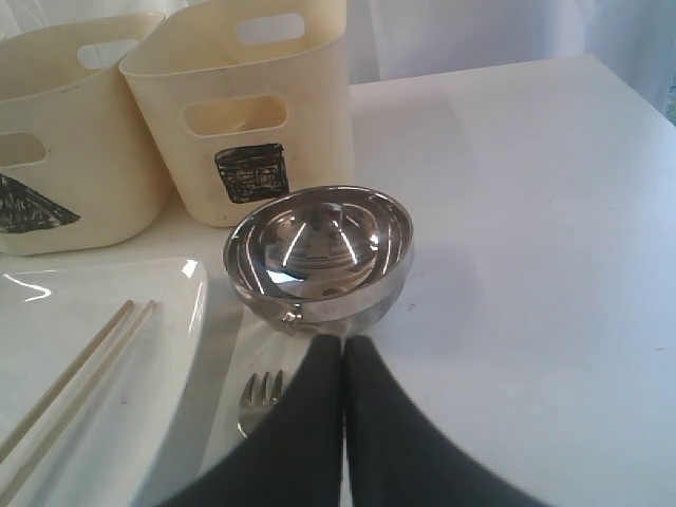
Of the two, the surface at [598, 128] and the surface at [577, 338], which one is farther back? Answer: The surface at [598, 128], by depth.
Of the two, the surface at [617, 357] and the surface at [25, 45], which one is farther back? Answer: The surface at [25, 45], by depth.
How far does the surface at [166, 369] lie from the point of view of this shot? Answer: It's about 13.9 in away.
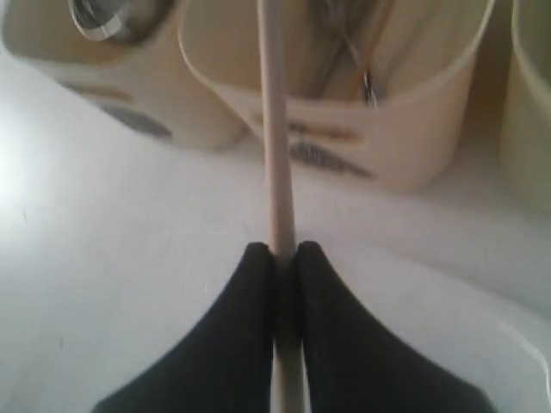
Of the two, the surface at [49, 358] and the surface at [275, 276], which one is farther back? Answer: The surface at [49, 358], by depth.
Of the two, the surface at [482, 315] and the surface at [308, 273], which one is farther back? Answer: The surface at [482, 315], by depth.
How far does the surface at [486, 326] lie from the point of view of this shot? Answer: It's about 11.7 in away.
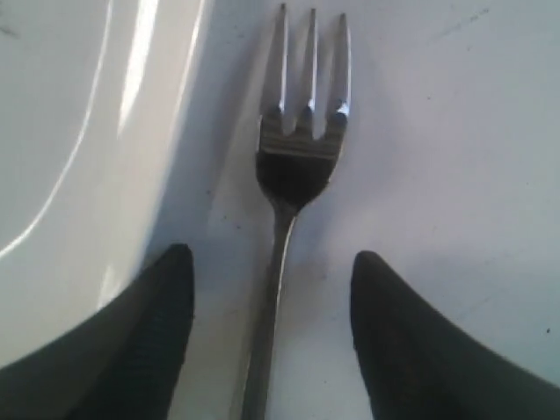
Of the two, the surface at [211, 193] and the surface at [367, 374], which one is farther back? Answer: The surface at [211, 193], by depth.
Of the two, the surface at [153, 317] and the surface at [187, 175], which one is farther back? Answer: The surface at [187, 175], by depth.
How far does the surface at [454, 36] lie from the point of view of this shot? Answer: It's about 5.4 in away.
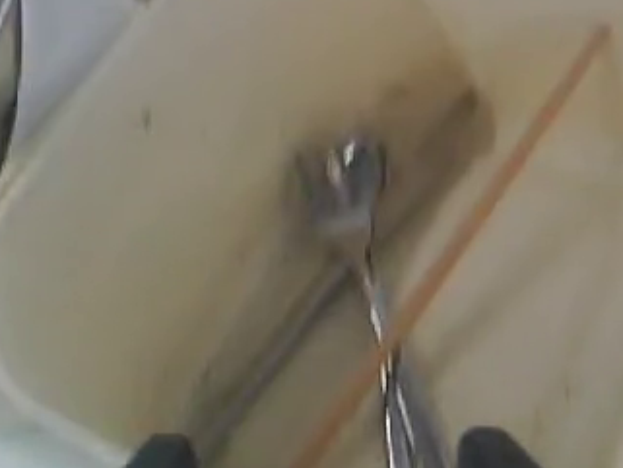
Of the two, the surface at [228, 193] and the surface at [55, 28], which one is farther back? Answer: The surface at [228, 193], by depth.
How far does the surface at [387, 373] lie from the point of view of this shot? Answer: It's about 13.6 in away.
